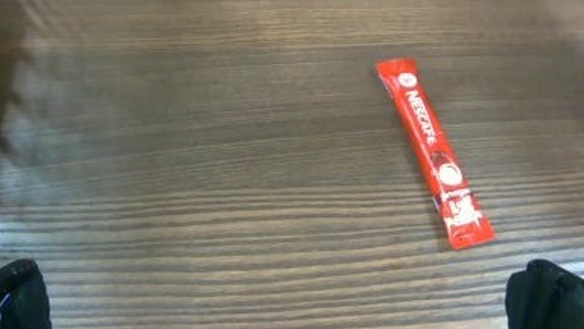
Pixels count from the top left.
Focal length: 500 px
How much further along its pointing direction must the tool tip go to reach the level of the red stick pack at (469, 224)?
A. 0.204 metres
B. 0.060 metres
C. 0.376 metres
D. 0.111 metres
A
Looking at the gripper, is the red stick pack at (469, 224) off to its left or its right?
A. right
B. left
A
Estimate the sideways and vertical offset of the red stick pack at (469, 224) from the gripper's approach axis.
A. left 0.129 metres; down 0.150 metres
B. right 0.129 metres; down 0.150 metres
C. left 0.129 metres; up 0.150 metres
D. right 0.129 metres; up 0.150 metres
B
